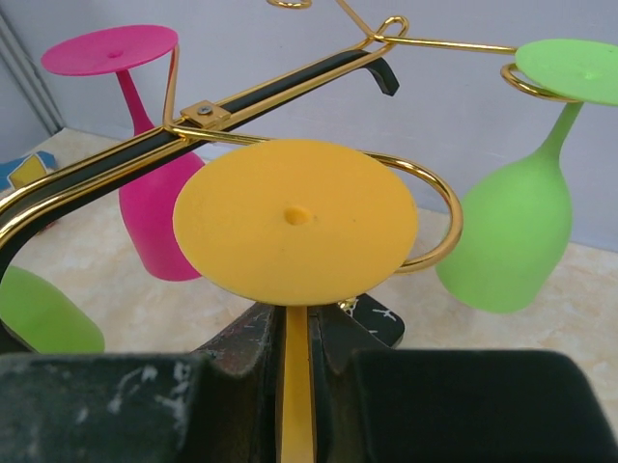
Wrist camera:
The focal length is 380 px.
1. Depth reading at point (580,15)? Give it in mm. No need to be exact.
345 millimetres
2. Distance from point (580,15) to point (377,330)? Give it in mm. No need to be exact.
352 millimetres
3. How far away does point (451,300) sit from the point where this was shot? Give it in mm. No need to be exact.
424 millimetres
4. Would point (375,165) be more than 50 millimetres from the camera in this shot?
Yes
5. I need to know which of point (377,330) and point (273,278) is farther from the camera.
Point (377,330)
